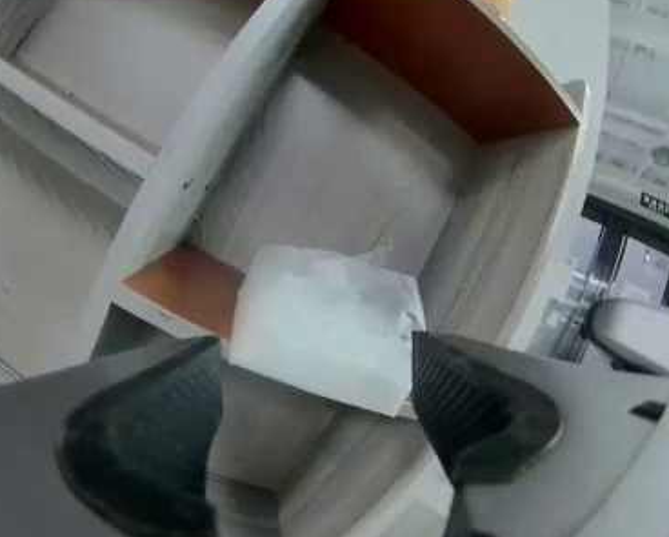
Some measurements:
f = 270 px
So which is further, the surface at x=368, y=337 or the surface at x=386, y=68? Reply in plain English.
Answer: Farther: the surface at x=386, y=68
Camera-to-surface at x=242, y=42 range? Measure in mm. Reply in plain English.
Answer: Looks like 99 mm.
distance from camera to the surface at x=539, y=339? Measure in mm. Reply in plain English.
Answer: 2423 mm.
